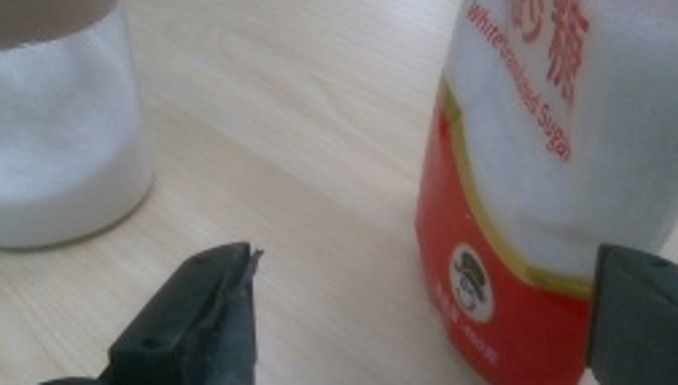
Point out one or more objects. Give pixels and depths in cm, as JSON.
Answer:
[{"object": "pouch", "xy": [606, 149], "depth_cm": 10.9}, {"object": "jar", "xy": [1, 82], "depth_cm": 17.3}]

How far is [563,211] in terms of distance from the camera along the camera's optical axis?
0.123m

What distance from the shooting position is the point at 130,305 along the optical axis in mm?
195

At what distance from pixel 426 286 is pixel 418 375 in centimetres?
3.9

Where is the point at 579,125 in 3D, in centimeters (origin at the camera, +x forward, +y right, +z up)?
(11.3, 4.7, 1.3)

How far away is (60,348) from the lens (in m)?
0.181

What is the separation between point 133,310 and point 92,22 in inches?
3.54

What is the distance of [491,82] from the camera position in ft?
0.488

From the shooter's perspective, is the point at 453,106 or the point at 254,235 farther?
the point at 254,235

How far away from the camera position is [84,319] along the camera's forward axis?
0.190 m

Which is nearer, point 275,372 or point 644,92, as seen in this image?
point 644,92

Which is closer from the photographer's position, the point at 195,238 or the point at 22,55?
the point at 22,55

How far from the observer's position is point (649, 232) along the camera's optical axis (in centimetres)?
9.4

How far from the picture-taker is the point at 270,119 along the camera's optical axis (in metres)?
0.288

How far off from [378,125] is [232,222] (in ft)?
0.316

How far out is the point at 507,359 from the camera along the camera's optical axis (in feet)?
0.514

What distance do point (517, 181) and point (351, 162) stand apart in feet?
0.444

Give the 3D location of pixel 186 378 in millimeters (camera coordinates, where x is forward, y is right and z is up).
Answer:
(68, -18, -22)
